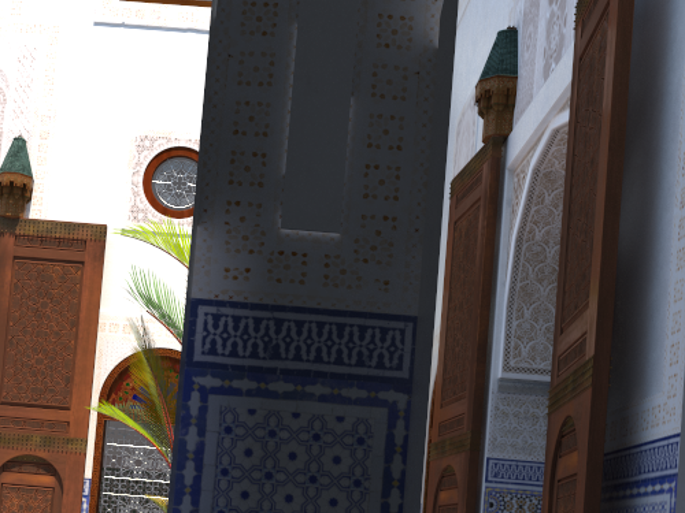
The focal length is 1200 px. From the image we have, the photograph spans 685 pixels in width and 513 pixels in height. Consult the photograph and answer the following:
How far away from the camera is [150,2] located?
6729mm

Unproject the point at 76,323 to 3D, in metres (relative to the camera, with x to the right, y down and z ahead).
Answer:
(-1.38, 0.33, 6.20)

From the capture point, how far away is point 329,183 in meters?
1.71

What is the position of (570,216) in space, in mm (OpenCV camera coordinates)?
(624, -98, 3502)

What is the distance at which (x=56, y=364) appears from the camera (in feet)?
20.1

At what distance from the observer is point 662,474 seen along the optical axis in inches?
107

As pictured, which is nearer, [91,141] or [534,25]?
[534,25]

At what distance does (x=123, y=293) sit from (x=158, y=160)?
2.41 ft

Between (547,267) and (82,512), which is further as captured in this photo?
(82,512)

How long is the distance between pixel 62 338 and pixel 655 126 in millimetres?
3804

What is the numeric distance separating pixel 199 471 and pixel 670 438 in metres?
1.44

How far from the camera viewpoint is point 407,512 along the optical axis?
1.57m

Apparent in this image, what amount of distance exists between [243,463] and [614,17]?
194cm

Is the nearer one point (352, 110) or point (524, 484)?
point (352, 110)

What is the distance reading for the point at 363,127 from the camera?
174 centimetres

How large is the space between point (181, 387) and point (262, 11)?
550 millimetres

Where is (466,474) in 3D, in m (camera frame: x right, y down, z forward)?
(0.47, 0.81, 4.51)

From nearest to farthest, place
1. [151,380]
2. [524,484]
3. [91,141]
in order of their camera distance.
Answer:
[524,484] < [151,380] < [91,141]

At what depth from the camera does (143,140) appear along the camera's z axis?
257 inches

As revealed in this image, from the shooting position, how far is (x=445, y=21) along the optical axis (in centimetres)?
173

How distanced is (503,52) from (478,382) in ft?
4.18

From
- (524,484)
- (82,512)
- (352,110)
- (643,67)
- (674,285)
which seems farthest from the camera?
(82,512)

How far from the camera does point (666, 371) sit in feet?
9.19
